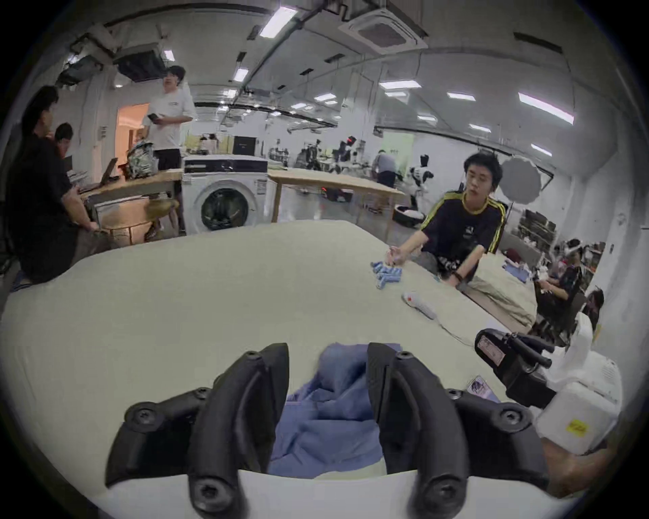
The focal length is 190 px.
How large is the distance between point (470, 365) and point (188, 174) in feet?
5.200

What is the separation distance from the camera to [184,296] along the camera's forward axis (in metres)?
0.412

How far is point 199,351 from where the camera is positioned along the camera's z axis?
0.303 m

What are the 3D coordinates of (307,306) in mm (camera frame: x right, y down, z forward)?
(-45, 122, 490)

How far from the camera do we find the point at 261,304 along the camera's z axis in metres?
0.461

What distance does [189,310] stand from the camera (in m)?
0.381

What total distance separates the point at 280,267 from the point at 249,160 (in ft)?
3.013

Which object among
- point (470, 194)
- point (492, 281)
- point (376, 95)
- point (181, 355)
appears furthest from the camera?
point (376, 95)

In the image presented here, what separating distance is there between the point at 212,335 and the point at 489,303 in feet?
5.435

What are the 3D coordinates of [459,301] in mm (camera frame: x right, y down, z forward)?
(531, 164, 629)

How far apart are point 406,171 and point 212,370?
5.006 m

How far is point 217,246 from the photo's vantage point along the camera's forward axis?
66.0 cm

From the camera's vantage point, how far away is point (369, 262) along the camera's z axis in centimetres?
76.8

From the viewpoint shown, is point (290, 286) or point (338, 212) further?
point (338, 212)

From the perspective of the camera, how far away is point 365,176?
448.6 cm

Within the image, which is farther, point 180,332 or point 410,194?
point 410,194

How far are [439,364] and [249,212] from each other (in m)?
1.397

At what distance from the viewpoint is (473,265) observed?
2.622ft

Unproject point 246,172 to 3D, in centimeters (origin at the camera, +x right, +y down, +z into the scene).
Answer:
(-52.2, -59.0, 113.9)

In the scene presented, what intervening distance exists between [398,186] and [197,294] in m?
4.328

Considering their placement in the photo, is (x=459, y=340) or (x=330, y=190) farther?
(x=330, y=190)

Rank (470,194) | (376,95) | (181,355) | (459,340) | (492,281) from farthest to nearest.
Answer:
(376,95) → (492,281) → (470,194) → (459,340) → (181,355)

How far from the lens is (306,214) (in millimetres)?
3239
